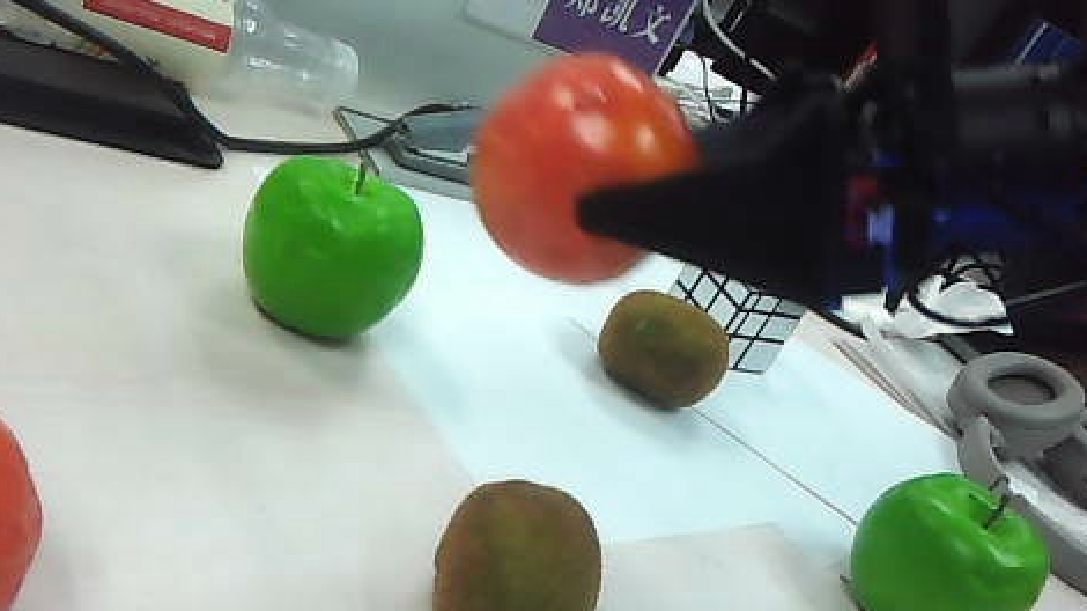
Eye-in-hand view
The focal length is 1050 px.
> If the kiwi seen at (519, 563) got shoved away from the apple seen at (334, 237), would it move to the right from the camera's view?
yes
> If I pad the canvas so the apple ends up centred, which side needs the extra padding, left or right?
left
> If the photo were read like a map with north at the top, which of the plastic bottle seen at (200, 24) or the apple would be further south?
the apple
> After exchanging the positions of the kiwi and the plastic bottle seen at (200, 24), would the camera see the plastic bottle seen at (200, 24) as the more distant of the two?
no
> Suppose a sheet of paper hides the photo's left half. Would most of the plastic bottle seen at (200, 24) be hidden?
yes
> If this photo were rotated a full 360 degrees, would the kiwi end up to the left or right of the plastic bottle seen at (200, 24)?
right
